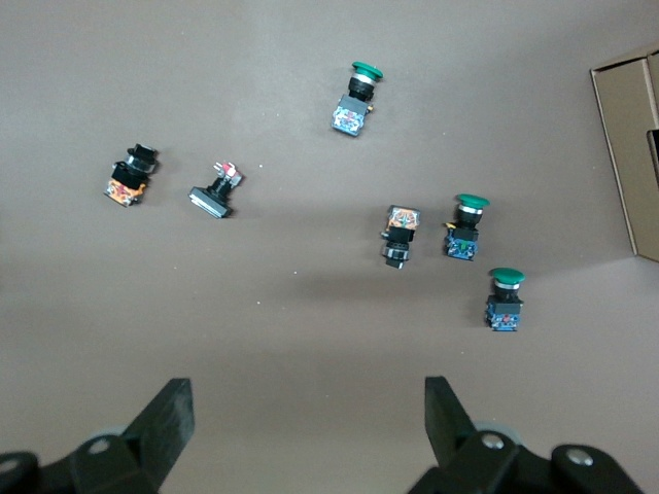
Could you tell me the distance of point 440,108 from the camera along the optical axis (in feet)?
1.578

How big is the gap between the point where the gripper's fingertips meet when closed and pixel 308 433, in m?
0.483

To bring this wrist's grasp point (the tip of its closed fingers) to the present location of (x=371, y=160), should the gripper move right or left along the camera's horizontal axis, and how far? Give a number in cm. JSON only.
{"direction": "right", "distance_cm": 5.9}

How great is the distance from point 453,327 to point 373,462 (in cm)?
24.7

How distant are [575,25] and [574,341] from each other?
0.400 meters

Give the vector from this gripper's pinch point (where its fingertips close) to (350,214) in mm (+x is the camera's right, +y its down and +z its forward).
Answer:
(34, -104, 351)

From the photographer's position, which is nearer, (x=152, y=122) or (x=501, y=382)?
(x=152, y=122)

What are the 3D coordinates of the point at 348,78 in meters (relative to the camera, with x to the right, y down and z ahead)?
(0.020, -0.204, 0.476)

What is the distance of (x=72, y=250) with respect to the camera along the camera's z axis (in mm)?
538

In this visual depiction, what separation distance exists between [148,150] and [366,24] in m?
0.301

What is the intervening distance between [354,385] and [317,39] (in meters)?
0.459

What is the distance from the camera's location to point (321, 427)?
0.591 metres

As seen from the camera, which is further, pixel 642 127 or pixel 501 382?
pixel 501 382

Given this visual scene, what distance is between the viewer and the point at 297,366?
569mm

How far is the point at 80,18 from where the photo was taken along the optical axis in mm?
469

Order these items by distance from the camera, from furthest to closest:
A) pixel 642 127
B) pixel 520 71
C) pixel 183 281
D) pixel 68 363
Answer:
pixel 68 363 > pixel 183 281 > pixel 520 71 > pixel 642 127

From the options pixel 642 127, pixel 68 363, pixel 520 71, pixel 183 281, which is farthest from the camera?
pixel 68 363

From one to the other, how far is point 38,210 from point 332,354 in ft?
1.447

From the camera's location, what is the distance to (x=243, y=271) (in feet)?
1.762

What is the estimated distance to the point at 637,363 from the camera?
0.551 meters

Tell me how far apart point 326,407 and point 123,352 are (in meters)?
0.306

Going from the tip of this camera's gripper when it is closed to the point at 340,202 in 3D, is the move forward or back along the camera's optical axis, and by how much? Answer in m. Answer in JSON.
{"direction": "forward", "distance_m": 0.347}

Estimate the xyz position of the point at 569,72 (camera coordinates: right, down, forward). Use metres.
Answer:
(0.282, -0.209, 0.467)

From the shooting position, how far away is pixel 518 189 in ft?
1.641

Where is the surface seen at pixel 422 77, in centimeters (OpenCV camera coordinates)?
(10.8, -20.4, 47.4)

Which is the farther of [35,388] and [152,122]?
[35,388]

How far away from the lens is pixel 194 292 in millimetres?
547
